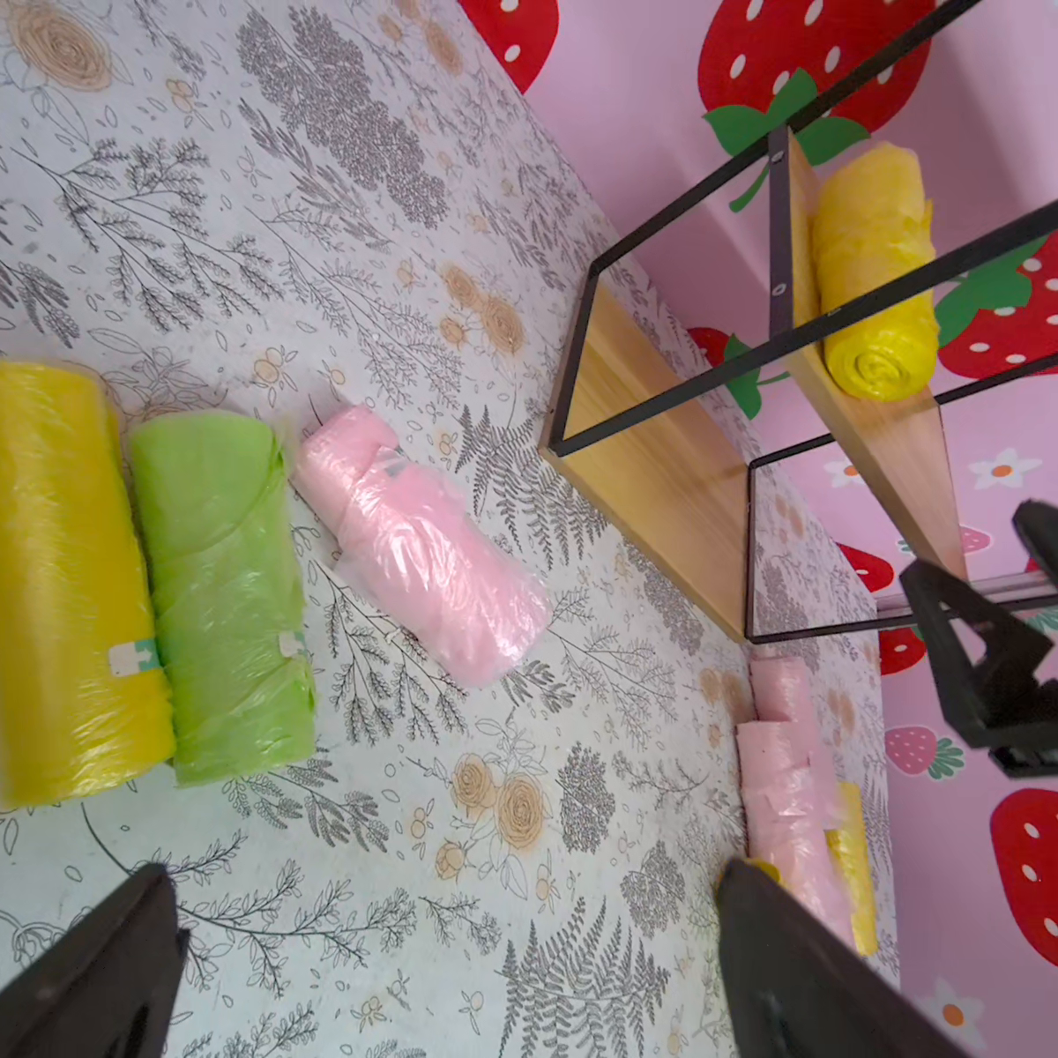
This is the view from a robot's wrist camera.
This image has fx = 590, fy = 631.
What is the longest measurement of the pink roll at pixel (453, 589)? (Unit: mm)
148 millimetres.
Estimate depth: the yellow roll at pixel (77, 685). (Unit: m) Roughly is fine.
0.19 metres.
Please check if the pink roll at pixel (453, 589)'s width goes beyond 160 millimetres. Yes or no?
No.
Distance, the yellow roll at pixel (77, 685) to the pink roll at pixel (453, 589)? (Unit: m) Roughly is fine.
0.16 metres.
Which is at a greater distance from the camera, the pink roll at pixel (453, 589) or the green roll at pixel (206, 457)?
The pink roll.
